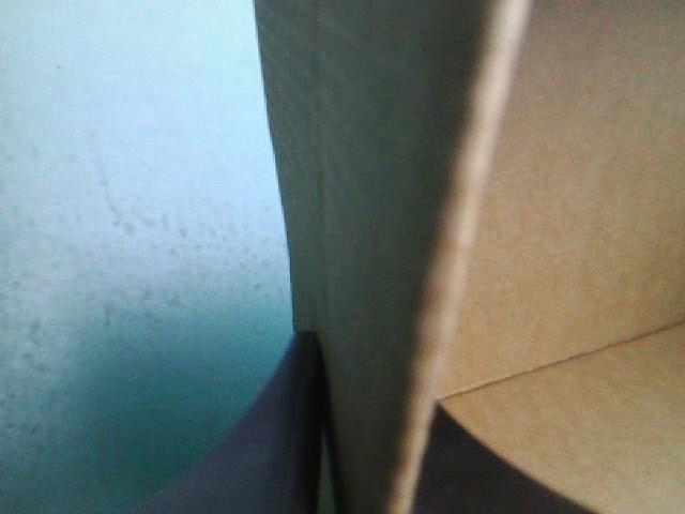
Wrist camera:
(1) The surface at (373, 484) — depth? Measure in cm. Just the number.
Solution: 7.4
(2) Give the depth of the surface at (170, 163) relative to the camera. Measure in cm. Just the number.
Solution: 31.2
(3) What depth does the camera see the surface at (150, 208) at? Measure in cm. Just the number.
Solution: 29.8
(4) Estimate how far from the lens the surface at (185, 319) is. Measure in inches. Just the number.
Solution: 11.4
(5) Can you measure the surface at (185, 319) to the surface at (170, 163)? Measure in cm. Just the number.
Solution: 9.2
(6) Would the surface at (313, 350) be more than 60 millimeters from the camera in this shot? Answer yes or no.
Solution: Yes
